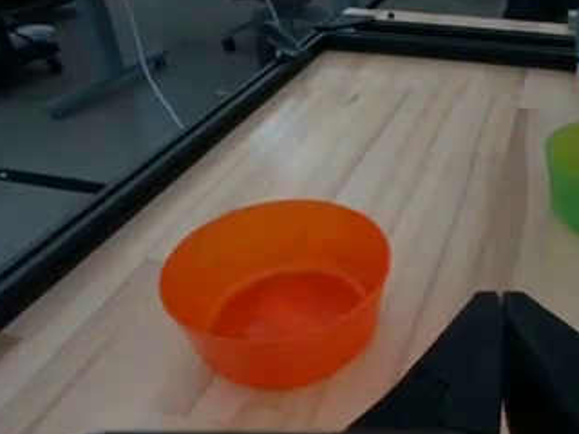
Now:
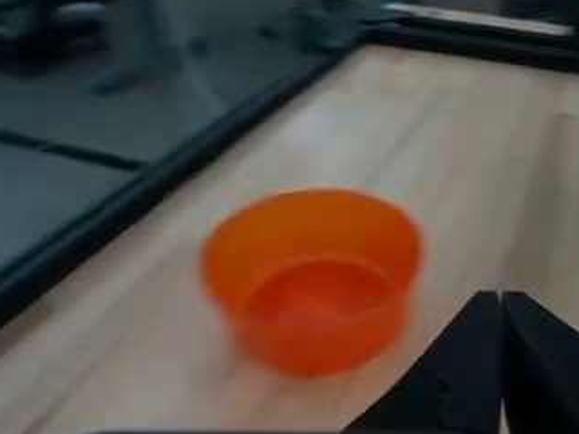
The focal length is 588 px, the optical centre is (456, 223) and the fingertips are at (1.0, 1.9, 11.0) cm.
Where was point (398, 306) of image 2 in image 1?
[369, 311]
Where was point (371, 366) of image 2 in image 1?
[344, 374]
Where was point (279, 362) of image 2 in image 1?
[248, 377]
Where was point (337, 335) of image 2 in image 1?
[307, 345]
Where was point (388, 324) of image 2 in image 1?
[359, 330]
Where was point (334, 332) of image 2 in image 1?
[304, 342]
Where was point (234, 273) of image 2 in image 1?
[199, 289]
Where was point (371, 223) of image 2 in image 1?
[336, 231]
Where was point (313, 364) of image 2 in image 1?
[285, 376]
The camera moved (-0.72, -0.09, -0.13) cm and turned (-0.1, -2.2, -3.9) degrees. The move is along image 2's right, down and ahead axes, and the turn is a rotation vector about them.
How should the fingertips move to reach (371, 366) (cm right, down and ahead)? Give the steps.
Match in image 1: (344, 374)
Lens distortion: small
With the camera's turn undone = (344, 374) rotated by (0.1, 2.2, 3.9) degrees = (357, 365)
Shift in x = 357 − 371 = -14 px
Pixels from centre = 357 − 456 = -99 px
Depth = (focal length × move right − pixels from centre × move ahead) ÷ shift = (588 × (-0.72) − (-99) × (-0.13)) ÷ (-14) = (-423.36 − 12.87) ÷ (-14) = -436.23 ÷ (-14) = 31.2 cm
Right of the camera = (x − centre x) × depth ÷ focal length = (371 − 456) × 31.2 ÷ 588 = -4.5 cm
Down from the camera = (y − centre y) × depth ÷ focal length = (366 − 223) × 31.2 ÷ 588 = 7.6 cm
From the fingertips = (right, down, depth) − fingertips = (-4.5, 7.6, 31.2) − (1.0, 1.9, 11.0) = (-5.5, 5.7, 20.2) cm
Between the fingers? no
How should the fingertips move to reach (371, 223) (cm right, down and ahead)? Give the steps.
Match in image 1: (336, 231)
Lens distortion: small
With the camera's turn undone = (336, 231) rotated by (0.1, 2.2, 3.9) degrees = (359, 223)
Shift in x = 359 − 371 = -12 px
Pixels from centre = 359 − 456 = -97 px
Depth = (focal length × move right − pixels from centre × move ahead) ÷ shift = (588 × (-0.72) − (-97) × (-0.13)) ÷ (-12) = (-423.36 − 12.61) ÷ (-12) = -435.97 ÷ (-12) = 36.3 cm
Right of the camera = (x − centre x) × depth ÷ focal length = (371 − 456) × 36.3 ÷ 588 = -5.2 cm
Down from the camera = (y − centre y) × depth ÷ focal length = (223 − 223) × 36.3 ÷ 588 = 0.0 cm
From the fingertips = (right, down, depth) − fingertips = (-5.2, 0.0, 36.3) − (1.0, 1.9, 11.0) = (-6.2, -1.9, 25.3) cm
Between the fingers? no
